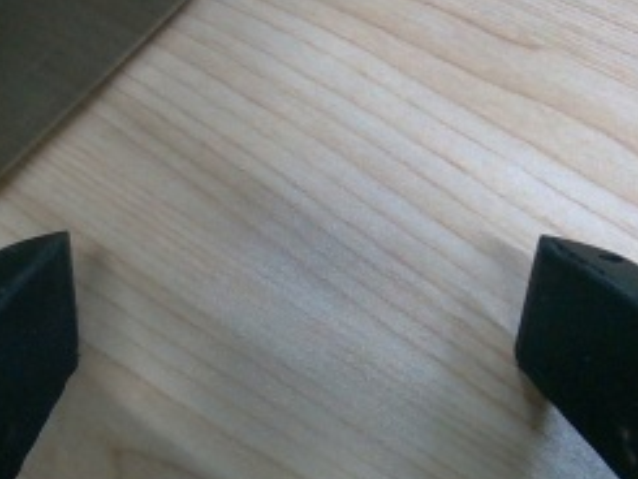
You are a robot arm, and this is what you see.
- Pick the farther one: the table at <420, 136> or the spot at <311, 368>.
= table at <420, 136>
- Pick the farther one: the spot at <298, 92> or the spot at <532, 475>.
= spot at <298, 92>
- What's the as-the-crow-flies distance from the spot at <298, 92> to the table at <420, 136>? I need it in m. No need to be exact. Leave out the unit.
= 0.03
